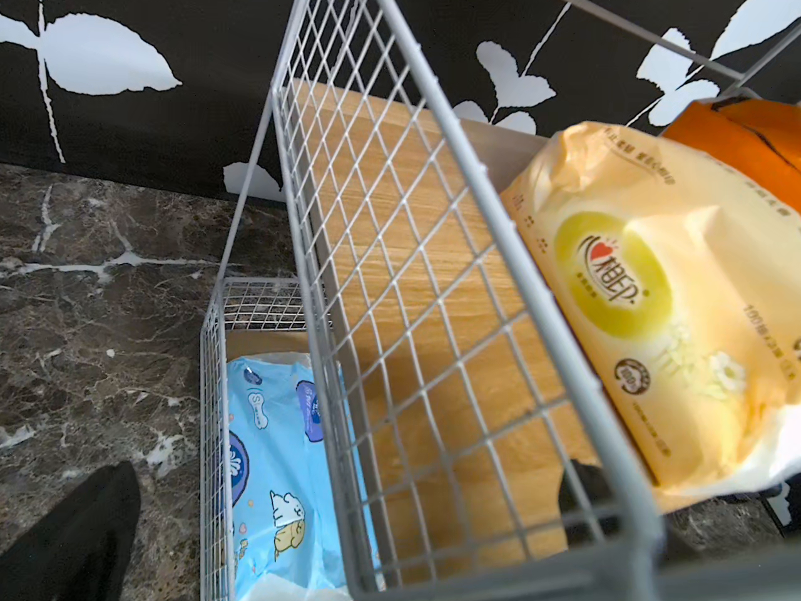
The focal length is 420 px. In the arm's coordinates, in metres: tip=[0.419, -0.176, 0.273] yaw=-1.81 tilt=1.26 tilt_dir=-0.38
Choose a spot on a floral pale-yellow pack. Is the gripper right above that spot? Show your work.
Floral pale-yellow pack: at (758, 375)
Spot straight below the gripper: (324, 510)
Gap right in the image ≈ 0.112 m
Gap up in the image ≈ 0.030 m
Image right, in the arm's axes = (cos(yaw), sin(yaw)) = (cos(-1.81), sin(-1.81)) = (-0.237, -0.972)
Image up, in the arm's axes = (-sin(yaw), cos(yaw)) = (0.972, -0.237)
Move = gap right × image right + gap up × image up = 0.112 × (-0.237, -0.972) + 0.030 × (0.972, -0.237) = (0.003, -0.116) m
New position = tip + move = (0.419, -0.176) + (0.003, -0.116) = (0.422, -0.292) m
Length of the move = √(0.003² + (-0.116)²) = 0.116 m
Lined up (within 0.02 m)? 0.116 ≥ 0.02, so no
